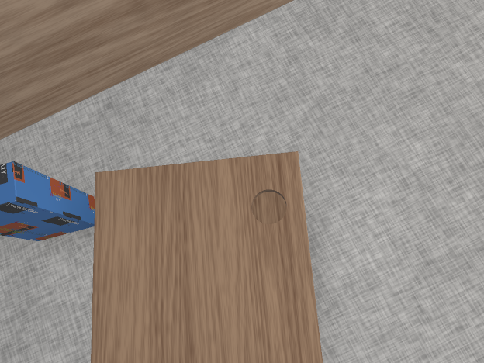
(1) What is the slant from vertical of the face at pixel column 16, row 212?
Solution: 0°.
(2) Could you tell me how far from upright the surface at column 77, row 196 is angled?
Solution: 0°.
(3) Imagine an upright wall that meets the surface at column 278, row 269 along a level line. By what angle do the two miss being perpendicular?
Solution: 0°.
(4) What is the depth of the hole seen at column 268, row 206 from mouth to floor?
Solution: 9 millimeters.
